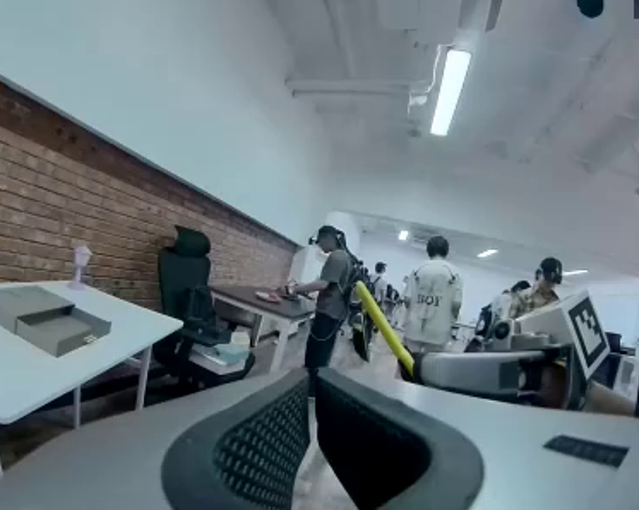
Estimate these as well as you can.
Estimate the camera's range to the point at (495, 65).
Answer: Close to 1.8 metres.
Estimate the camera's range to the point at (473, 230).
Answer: Close to 3.3 metres.
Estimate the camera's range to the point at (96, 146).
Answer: Close to 0.9 metres.
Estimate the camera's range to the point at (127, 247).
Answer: Close to 1.2 metres.
